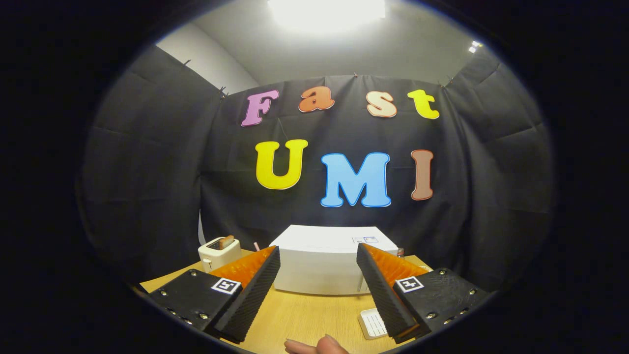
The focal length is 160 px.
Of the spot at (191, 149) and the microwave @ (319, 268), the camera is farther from the spot at (191, 149).
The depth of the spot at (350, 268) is 427 mm.
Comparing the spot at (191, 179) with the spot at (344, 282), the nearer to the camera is the spot at (344, 282).
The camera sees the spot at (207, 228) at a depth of 881 mm.
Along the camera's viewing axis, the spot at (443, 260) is 631 mm out.
